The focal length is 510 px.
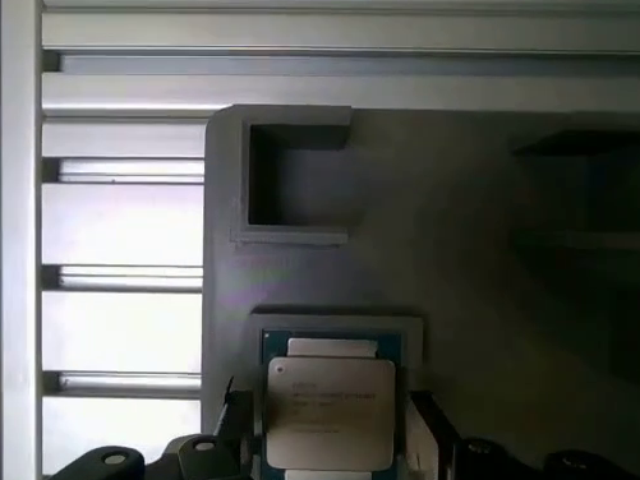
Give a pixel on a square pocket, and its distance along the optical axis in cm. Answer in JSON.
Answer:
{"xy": [411, 327], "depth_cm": 16.8}

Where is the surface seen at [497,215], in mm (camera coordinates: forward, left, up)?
(180, -62, 9)

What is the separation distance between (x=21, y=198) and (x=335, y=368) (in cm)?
12.9

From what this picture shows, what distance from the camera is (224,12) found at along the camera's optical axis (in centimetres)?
18.2

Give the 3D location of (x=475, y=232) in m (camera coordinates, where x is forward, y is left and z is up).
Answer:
(0.180, -0.054, 0.002)

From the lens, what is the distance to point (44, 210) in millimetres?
180

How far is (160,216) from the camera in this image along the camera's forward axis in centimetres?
18.2

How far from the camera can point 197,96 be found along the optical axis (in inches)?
7.16

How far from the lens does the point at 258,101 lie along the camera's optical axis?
0.183m

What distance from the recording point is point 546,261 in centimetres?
18.1

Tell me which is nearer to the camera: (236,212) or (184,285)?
(236,212)

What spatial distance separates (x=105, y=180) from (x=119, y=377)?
0.073 metres

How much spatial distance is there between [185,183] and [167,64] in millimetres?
44

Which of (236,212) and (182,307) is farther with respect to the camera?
(182,307)

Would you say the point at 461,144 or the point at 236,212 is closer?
the point at 236,212

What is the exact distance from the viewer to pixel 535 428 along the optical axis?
182 millimetres

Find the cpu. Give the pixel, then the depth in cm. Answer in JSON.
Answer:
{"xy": [331, 414], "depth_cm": 16.3}

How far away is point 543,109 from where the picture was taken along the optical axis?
0.611ft

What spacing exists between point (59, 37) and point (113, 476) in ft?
0.523
